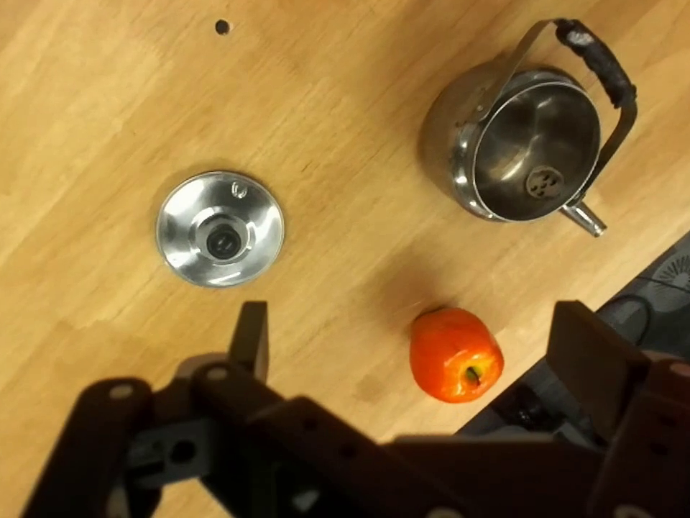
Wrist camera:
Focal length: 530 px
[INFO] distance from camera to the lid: 14.6 in
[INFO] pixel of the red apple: (453,356)
